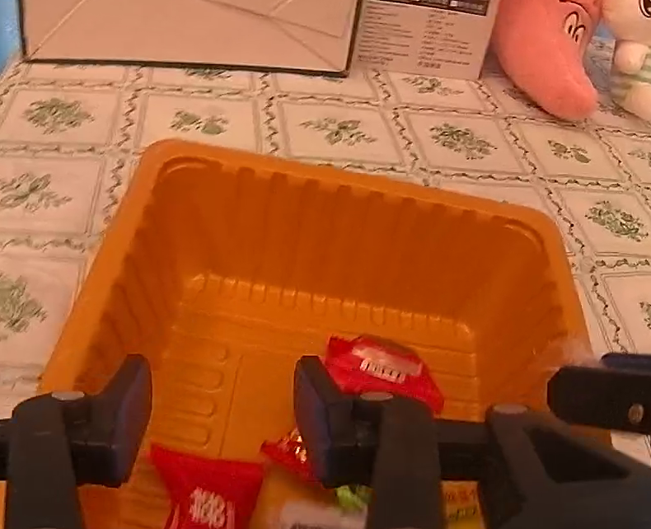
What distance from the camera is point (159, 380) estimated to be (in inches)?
10.66

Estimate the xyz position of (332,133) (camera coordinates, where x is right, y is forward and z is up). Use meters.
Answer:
(0.006, 0.432, 0.093)

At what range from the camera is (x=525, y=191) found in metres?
0.43

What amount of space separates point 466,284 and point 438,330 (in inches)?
1.12

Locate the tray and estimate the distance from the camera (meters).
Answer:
(325, 185), 0.294 meters

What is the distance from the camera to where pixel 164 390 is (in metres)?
0.27

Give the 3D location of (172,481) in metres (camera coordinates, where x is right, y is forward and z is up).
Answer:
(-0.055, 0.218, -0.083)

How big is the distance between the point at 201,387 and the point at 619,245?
0.30 m

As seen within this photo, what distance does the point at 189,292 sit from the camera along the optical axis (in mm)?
309

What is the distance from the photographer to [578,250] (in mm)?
392

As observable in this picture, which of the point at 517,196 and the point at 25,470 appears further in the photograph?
the point at 517,196

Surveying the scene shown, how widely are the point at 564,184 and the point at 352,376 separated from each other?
0.927ft

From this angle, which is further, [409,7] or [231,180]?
[409,7]

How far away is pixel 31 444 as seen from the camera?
79mm

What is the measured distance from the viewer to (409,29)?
0.50m

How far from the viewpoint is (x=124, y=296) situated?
9.28 inches

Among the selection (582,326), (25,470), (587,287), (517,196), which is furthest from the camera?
(517,196)

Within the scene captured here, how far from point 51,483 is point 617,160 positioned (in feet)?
1.72
